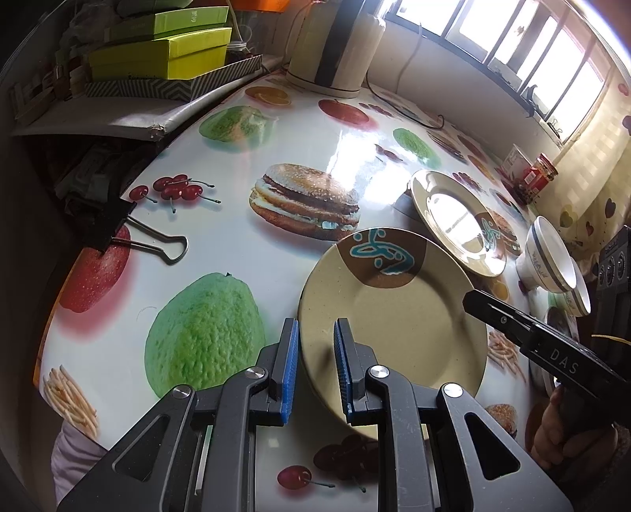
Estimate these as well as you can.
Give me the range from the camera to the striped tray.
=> ~23.4 cm.
